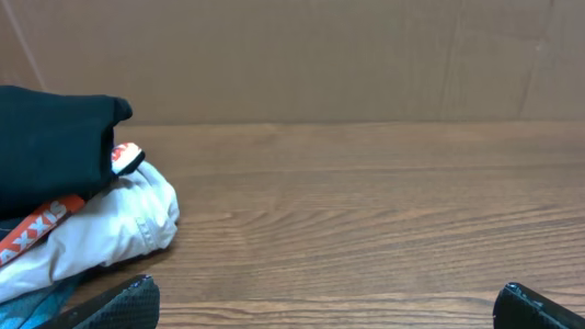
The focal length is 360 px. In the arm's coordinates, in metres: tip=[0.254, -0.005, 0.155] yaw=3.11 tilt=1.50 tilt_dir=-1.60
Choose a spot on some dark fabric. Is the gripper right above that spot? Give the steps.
Dark fabric: at (45, 131)
Spot straight below the gripper: below the picture
Error right in the picture ≈ -0.197 m
Error up in the picture ≈ 0.160 m
Picture right, in the arm's axes = (cos(yaw), sin(yaw)) = (cos(3.11), sin(3.11)) = (-1.000, 0.032)
Picture up, in the arm's axes = (-sin(yaw), cos(yaw)) = (-0.032, -1.000)
Move = error right · picture right + error up · picture up = -0.197 · (-1.000, 0.032) + 0.160 · (-0.032, -1.000) = (0.192, -0.166) m
New position = tip + move = (0.254, -0.005) + (0.192, -0.166) = (0.446, -0.171) m
Length of the move = √(0.192² + (-0.166)²) = 0.254 m
Lined up (within 0.02 m)? 0.254 ≥ 0.02, so no
